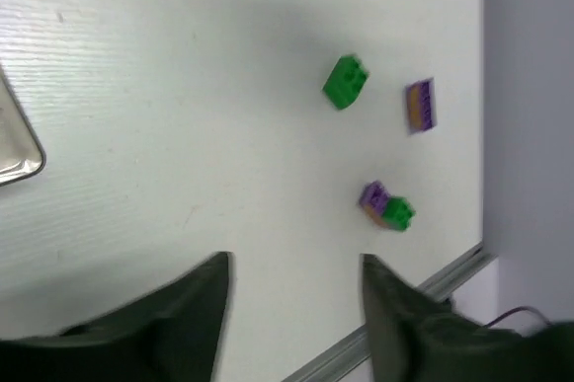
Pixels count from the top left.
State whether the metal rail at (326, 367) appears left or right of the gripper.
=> That's right.
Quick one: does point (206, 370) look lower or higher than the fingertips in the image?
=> In the image, point (206, 370) appears lower than the fingertips.
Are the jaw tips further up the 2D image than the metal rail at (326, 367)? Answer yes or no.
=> Yes.
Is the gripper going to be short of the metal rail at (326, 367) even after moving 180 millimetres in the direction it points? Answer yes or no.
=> no
